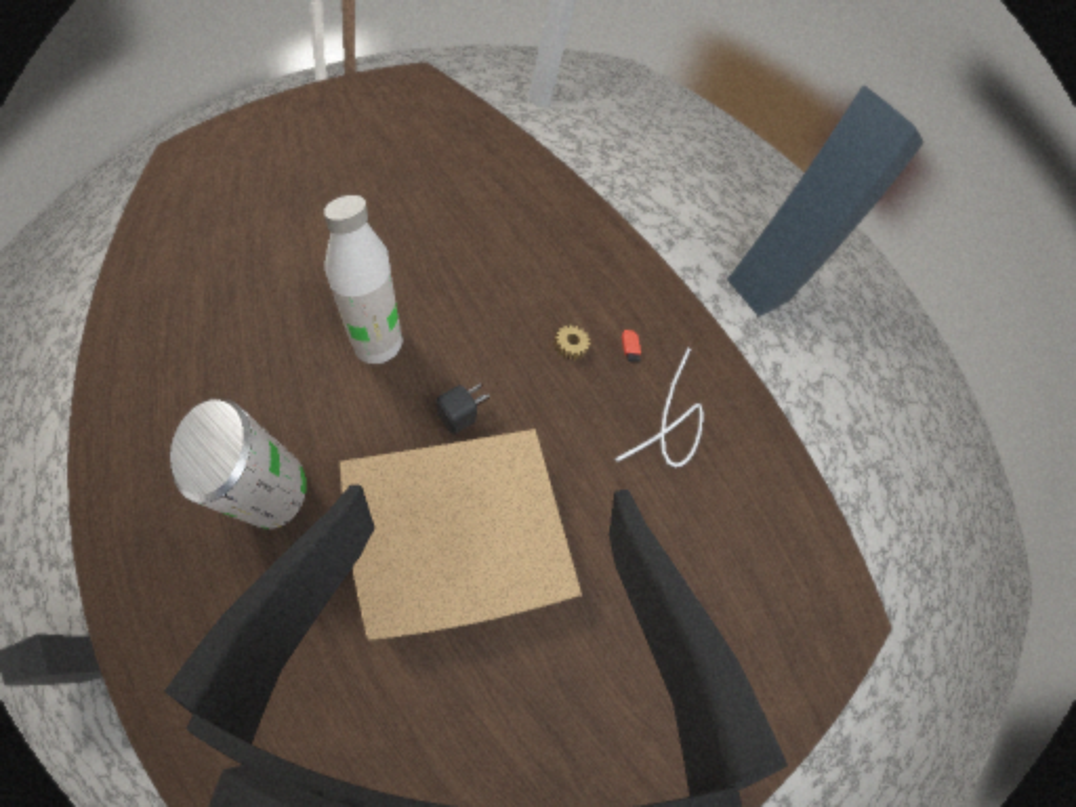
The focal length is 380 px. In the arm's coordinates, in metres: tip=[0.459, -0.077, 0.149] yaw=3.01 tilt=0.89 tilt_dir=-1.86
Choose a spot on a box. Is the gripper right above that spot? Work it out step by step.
Box: at (459, 534)
Going straight down, the gripper lands at: (475, 544)
Error right in the image ≈ -0.012 m
Error up in the image ≈ 0.006 m
Image right, in the arm's axes = (cos(yaw), sin(yaw)) = (cos(3.01), sin(3.01)) = (-0.991, 0.131)
Image up, in the arm's axes = (-sin(yaw), cos(yaw)) = (-0.131, -0.991)
Move = error right * image right + error up * image up = -0.012 * (-0.991, 0.131) + 0.006 * (-0.131, -0.991) = (0.011, -0.008) m
Goal = tip + move = (0.459, -0.077) + (0.011, -0.008) = (0.470, -0.085) m
Distance to move = sqrt(0.011^2 + (-0.008)^2) = 0.014 m
Lined up (within 0.02 m)? 0.014 < 0.02, so yes
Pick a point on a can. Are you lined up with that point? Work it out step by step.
Can: at (236, 465)
Going straight down, the gripper lands at: (475, 544)
Error right in the image ≈ -0.156 m
Error up in the image ≈ 0.022 m
Image right, in the arm's axes = (cos(yaw), sin(yaw)) = (cos(3.01), sin(3.01)) = (-0.991, 0.131)
Image up, in the arm's axes = (-sin(yaw), cos(yaw)) = (-0.131, -0.991)
Move = error right * image right + error up * image up = -0.156 * (-0.991, 0.131) + 0.022 * (-0.131, -0.991) = (0.152, -0.042) m
Goal = tip + move = (0.459, -0.077) + (0.152, -0.042) = (0.611, -0.119) m
Distance to move = sqrt(0.152^2 + (-0.042)^2) = 0.158 m
Lined up (within 0.02 m)? 0.158 >= 0.02, so no
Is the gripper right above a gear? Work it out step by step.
Gear: at (572, 337)
Going straight down, the gripper lands at: (475, 544)
Error right in the image ≈ 0.088 m
Error up in the image ≈ 0.215 m
Image right, in the arm's axes = (cos(yaw), sin(yaw)) = (cos(3.01), sin(3.01)) = (-0.991, 0.131)
Image up, in the arm's axes = (-sin(yaw), cos(yaw)) = (-0.131, -0.991)
Move = error right * image right + error up * image up = 0.088 * (-0.991, 0.131) + 0.215 * (-0.131, -0.991) = (-0.115, -0.202) m
Goal = tip + move = (0.459, -0.077) + (-0.115, -0.202) = (0.344, -0.279) m
Distance to move = sqrt((-0.115)^2 + (-0.202)^2) = 0.232 m
Lined up (within 0.02 m)? 0.232 >= 0.02, so no
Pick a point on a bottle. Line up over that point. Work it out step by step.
Bottle: at (362, 280)
Going straight down, the gripper lands at: (475, 544)
Error right in the image ≈ -0.101 m
Error up in the image ≈ 0.169 m
Image right, in the arm's axes = (cos(yaw), sin(yaw)) = (cos(3.01), sin(3.01)) = (-0.991, 0.131)
Image up, in the arm's axes = (-sin(yaw), cos(yaw)) = (-0.131, -0.991)
Move = error right * image right + error up * image up = -0.101 * (-0.991, 0.131) + 0.169 * (-0.131, -0.991) = (0.078, -0.181) m
Goal = tip + move = (0.459, -0.077) + (0.078, -0.181) = (0.537, -0.258) m
Distance to move = sqrt(0.078^2 + (-0.181)^2) = 0.197 m
Lined up before moving (within 0.02 m)? 0.197 >= 0.02, so no
